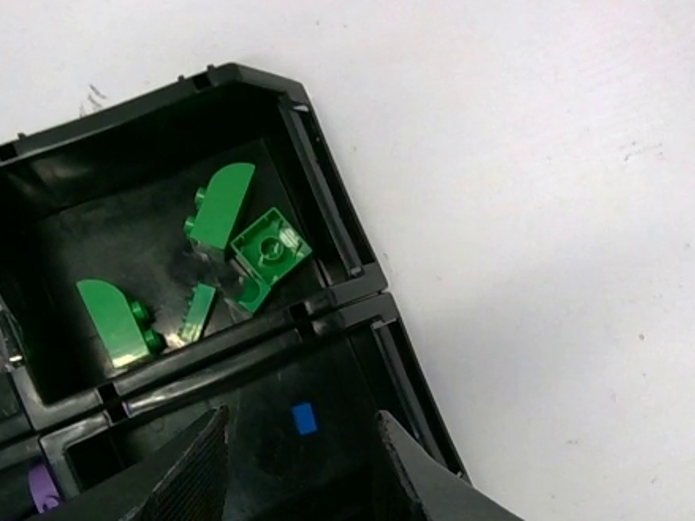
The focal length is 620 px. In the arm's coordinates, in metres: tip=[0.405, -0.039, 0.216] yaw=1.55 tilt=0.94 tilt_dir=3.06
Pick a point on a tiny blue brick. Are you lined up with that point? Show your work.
Tiny blue brick: pixel (304, 420)
Spot straight below the gripper: (286, 397)
Error right in the picture ~ 0.010 m
Error up in the picture ~ -0.013 m
Picture right, in the arm's axes = (cos(yaw), sin(yaw)) = (cos(1.55), sin(1.55)) = (0.021, 1.000)
Picture up, in the arm's axes = (-sin(yaw), cos(yaw)) = (-1.000, 0.021)
Move = error right * picture right + error up * picture up = 0.010 * (0.021, 1.000) + (-0.013) * (-1.000, 0.021) = (0.013, 0.010) m
New position = tip + move = (0.405, -0.039) + (0.013, 0.010) = (0.418, -0.029) m
Distance to move = sqrt(0.013**2 + 0.010**2) = 0.016 m
Lined up (within 0.02 m)? 0.016 < 0.02, so yes
